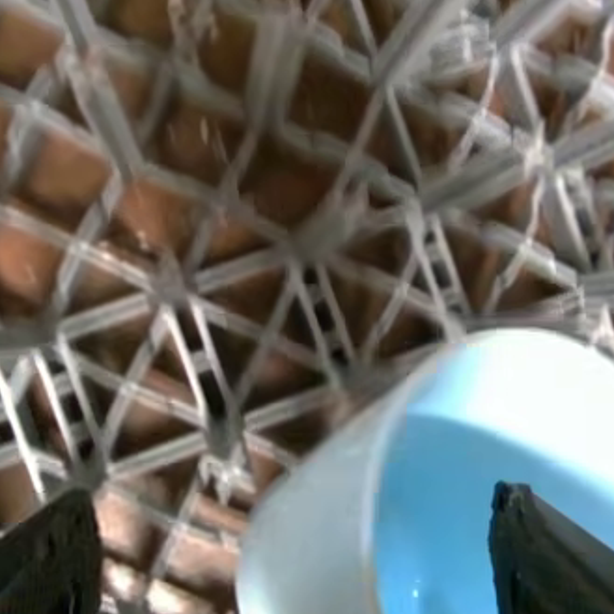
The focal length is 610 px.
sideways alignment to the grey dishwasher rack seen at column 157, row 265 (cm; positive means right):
-4.8
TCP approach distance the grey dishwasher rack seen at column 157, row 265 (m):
0.146
